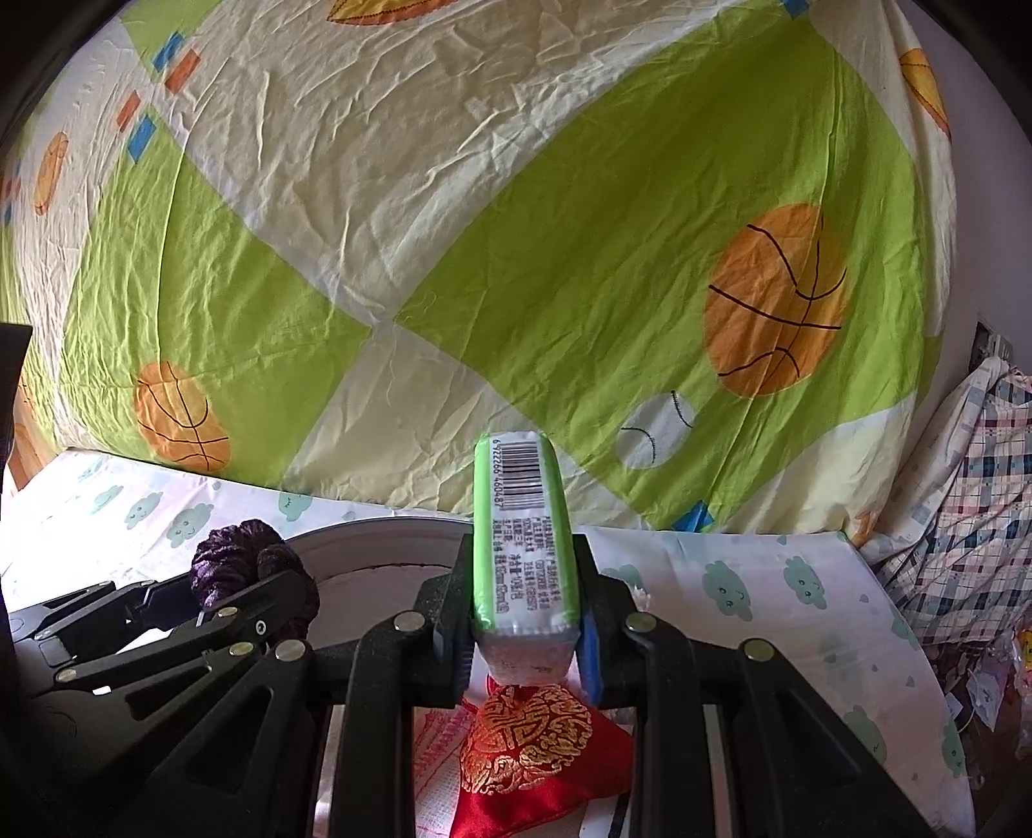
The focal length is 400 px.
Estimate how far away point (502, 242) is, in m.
0.232
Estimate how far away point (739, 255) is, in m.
0.231
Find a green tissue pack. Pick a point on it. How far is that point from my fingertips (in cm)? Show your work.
Where the fingertips would meet: at (524, 553), depth ≈ 12.9 cm
Green tissue pack: at (523, 548), depth ≈ 9.6 cm
Forward = object depth - fingertip depth = 9.6 - 12.9 = -3.3 cm
Right of the fingertips ≈ 0.0 cm
Down from the fingertips ≈ -1.0 cm
Distance = sqrt(forward^2 + right^2 + down^2) = sqrt((-3.3)^2 + 0.0^2 + (-1.0)^2) = 3.4 cm
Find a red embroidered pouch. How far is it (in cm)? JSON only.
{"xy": [536, 761], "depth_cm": 10.8}
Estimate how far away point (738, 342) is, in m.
0.260
